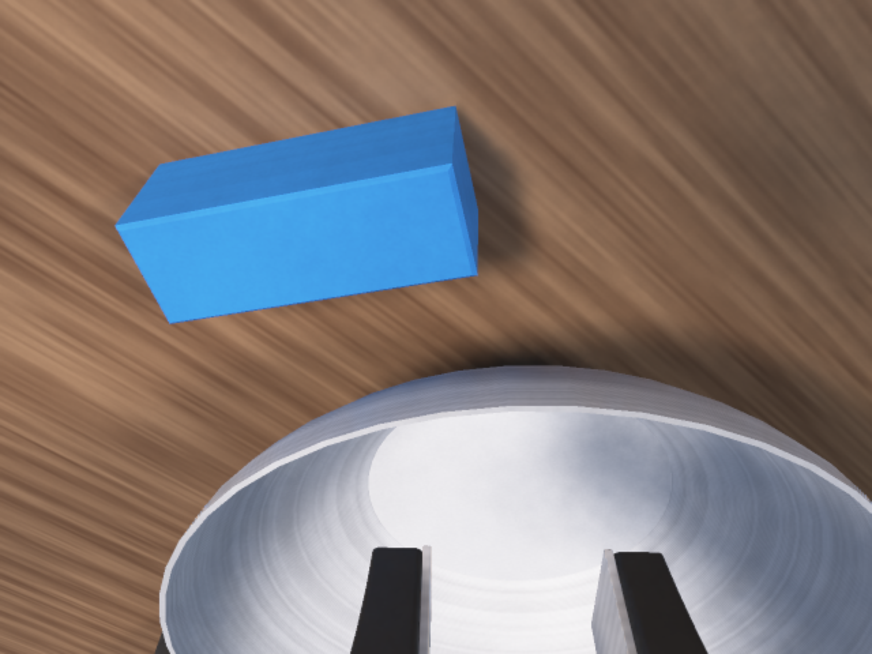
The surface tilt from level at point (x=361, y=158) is 90°.
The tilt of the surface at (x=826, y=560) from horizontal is 53°.
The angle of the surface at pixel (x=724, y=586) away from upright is 45°.
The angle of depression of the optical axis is 51°.
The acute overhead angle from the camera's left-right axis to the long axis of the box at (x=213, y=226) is 13°.
